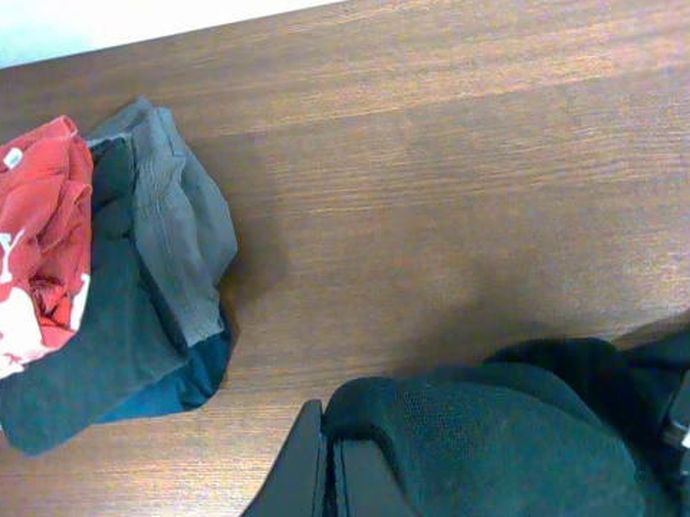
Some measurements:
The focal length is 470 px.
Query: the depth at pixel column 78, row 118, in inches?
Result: 21.4
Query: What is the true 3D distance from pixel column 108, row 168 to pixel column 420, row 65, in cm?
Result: 32.3
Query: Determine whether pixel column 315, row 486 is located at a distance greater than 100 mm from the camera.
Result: No.
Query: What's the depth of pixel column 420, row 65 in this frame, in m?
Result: 0.486
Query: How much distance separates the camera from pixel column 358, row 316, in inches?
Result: 16.9
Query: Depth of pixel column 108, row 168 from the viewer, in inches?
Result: 16.3
